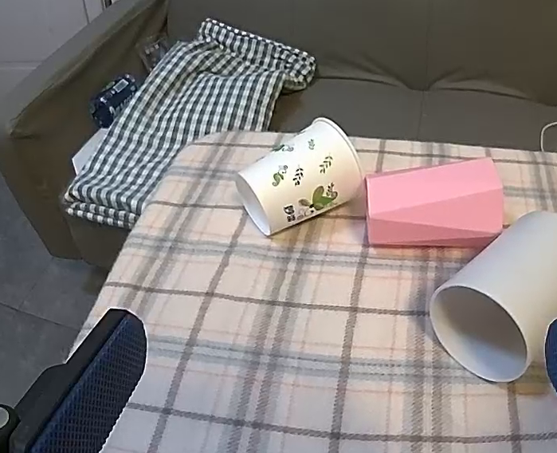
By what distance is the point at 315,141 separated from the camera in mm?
360

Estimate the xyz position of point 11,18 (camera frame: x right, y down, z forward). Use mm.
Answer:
(-897, -639, 1328)

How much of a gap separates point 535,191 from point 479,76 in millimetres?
605

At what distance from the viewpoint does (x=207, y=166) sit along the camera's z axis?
17.77 inches

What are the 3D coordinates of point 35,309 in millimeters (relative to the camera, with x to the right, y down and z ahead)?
(-550, 196, 1000)

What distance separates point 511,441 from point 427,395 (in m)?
0.058

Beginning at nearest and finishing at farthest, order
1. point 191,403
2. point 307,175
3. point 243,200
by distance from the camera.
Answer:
point 191,403 < point 307,175 < point 243,200

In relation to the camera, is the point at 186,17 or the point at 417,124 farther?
the point at 186,17

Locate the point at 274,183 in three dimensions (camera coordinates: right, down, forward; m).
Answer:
(-0.003, -0.030, 0.348)

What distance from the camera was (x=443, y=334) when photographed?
289 mm

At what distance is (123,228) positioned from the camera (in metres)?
0.750

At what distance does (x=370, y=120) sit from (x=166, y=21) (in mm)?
556

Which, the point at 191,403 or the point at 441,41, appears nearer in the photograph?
the point at 191,403

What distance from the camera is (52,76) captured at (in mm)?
792

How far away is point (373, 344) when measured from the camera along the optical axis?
0.302 metres

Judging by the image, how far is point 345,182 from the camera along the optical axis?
0.360m

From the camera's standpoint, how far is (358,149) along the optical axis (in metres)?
0.456

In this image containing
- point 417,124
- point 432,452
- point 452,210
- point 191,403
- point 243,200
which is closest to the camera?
point 432,452

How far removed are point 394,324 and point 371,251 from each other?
6.8 cm

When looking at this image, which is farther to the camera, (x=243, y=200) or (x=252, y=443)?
(x=243, y=200)

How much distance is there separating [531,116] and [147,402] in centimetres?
86.8

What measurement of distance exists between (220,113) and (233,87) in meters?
0.072

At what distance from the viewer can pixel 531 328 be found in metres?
0.230
